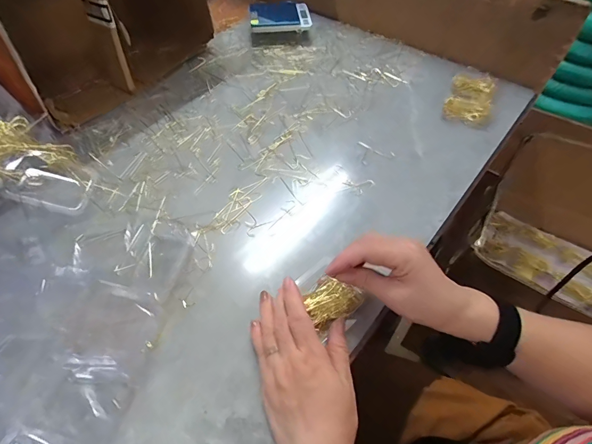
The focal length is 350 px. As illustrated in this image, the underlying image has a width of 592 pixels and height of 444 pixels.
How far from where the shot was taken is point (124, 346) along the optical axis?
1.192ft

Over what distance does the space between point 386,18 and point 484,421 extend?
2.640 feet

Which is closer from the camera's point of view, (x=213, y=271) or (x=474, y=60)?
(x=213, y=271)

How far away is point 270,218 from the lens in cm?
46.4

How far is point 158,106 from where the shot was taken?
62.2 cm

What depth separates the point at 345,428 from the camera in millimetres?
286

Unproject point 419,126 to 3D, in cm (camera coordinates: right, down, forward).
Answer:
(20.3, -15.7, 58.4)

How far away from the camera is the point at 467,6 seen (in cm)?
65.8

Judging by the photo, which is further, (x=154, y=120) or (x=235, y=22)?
(x=235, y=22)

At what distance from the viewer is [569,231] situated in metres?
0.774

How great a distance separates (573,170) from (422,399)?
531 mm

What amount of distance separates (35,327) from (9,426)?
9.4cm

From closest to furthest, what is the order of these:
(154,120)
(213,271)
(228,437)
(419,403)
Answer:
1. (228,437)
2. (213,271)
3. (419,403)
4. (154,120)

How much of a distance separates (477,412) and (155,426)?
0.400m

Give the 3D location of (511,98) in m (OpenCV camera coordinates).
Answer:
(0.376, -0.216, 0.619)

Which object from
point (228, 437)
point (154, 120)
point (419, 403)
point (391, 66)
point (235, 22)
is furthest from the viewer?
point (235, 22)

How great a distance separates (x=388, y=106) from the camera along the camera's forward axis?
62.7 cm

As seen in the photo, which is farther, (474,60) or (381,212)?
(474,60)

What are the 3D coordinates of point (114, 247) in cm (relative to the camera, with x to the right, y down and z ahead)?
(-21.9, 3.1, 42.9)

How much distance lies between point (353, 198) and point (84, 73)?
561mm

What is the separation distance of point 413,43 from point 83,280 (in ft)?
2.640

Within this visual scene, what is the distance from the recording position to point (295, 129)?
0.577 metres

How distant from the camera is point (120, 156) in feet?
1.759
